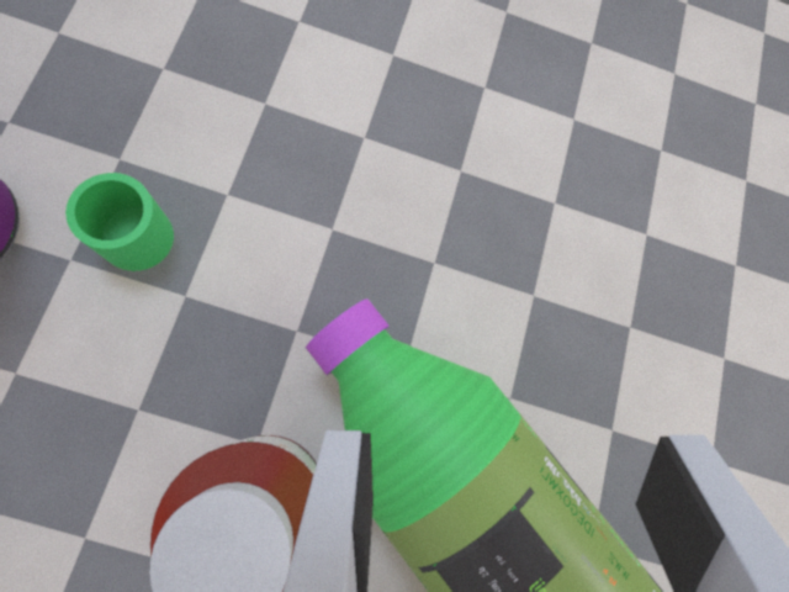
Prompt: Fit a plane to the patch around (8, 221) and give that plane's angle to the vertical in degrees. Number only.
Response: 0

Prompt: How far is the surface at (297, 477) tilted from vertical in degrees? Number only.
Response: 29

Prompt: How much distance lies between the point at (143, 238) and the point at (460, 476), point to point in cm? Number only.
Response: 14.6

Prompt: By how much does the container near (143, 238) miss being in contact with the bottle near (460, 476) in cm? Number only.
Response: 7.6

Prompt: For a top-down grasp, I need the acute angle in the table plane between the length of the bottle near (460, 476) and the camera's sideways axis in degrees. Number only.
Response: 51

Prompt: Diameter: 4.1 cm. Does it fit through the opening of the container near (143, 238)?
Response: no

